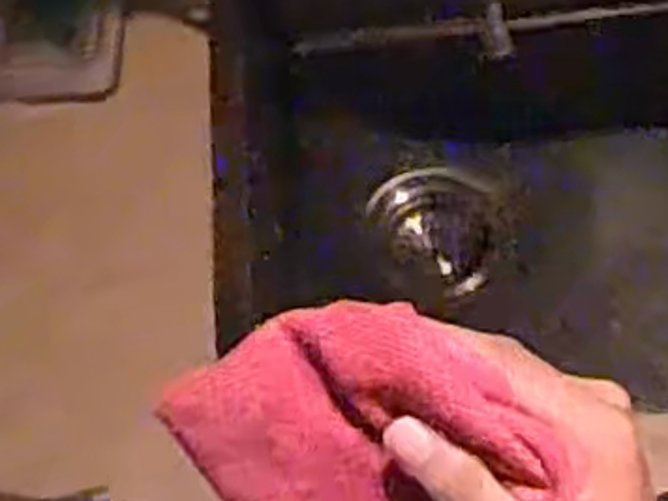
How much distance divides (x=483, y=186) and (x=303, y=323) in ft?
2.092

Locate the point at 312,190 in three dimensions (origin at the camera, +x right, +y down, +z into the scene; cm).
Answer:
(-1.7, -4.9, 106.6)

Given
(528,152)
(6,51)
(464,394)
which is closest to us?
(464,394)

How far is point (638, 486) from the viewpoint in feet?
1.417

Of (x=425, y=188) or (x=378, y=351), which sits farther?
(x=425, y=188)

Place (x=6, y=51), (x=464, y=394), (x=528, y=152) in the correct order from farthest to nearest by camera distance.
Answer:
(x=528, y=152) → (x=6, y=51) → (x=464, y=394)

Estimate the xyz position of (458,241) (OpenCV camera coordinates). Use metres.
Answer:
(0.103, -0.008, 1.066)

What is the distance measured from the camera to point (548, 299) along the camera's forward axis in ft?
3.462

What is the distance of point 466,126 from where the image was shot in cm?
104.7

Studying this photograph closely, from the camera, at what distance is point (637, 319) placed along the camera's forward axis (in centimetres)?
102.8

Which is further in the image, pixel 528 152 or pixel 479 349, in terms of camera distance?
pixel 528 152

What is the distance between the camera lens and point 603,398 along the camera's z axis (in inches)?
17.14

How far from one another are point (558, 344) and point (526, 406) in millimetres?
647

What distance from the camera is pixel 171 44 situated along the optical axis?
0.919 m

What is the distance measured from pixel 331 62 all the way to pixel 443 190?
13.9 centimetres

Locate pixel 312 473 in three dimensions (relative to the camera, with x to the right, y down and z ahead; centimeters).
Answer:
(-0.7, 7.7, 45.2)

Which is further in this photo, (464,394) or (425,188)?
(425,188)

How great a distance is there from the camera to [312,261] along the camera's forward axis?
107.5 centimetres

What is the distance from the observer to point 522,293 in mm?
1062

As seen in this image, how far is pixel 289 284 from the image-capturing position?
1.073m

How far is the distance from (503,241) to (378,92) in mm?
159

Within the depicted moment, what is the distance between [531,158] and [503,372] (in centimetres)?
63.5

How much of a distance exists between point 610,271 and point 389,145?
207mm
